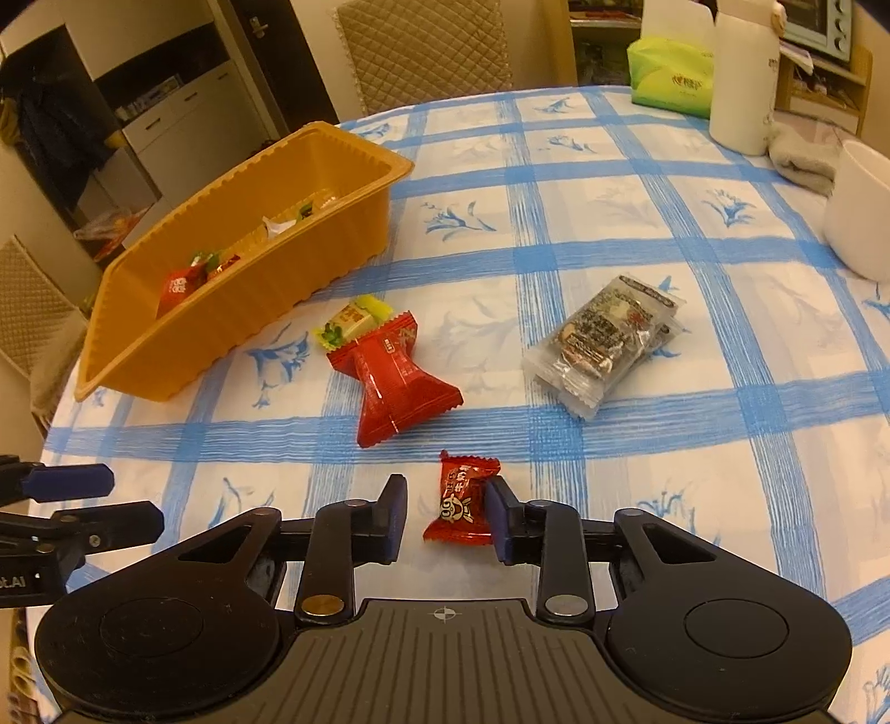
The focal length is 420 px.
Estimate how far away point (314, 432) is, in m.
0.22
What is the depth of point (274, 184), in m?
0.35
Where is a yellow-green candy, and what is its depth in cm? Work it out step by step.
Pixel: (350, 323)
Edge pixels: (318, 343), (384, 302)
Span in the image = √((384 - 318)² + (343 - 302)²) = 78 px
Physical span ≈ 4.7 cm
Distance from the camera = focal length × physical span / span in the image = 420 × 4.7 / 78 = 25.3 cm
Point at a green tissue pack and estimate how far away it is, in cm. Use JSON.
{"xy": [671, 76], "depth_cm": 31.7}
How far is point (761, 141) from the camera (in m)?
0.27
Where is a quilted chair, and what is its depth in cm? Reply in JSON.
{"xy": [422, 50], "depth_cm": 82.6}
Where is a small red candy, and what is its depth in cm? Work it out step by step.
Pixel: (461, 501)
Edge pixels: (456, 544), (469, 456)
Span in the image = √((469 - 456)² + (544 - 456)²) = 89 px
Physical span ≈ 3.6 cm
Distance from the camera = focal length × physical span / span in the image = 420 × 3.6 / 89 = 17.0 cm
